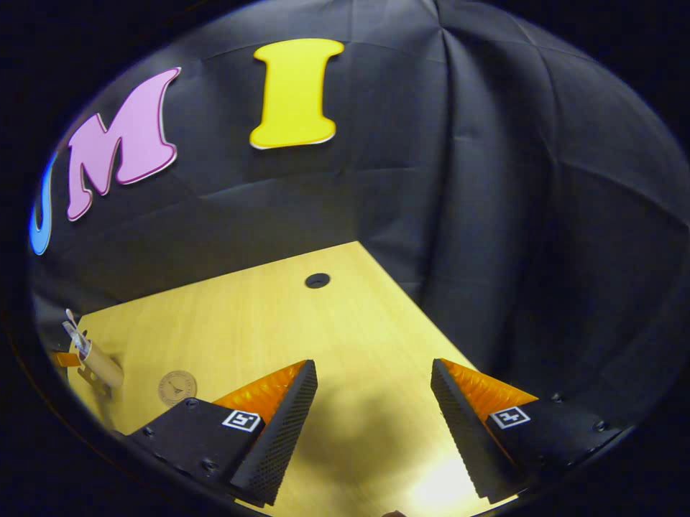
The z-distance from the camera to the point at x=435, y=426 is 173 millimetres.
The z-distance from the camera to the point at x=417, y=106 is 412 millimetres.
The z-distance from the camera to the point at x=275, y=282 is 468 millimetres.
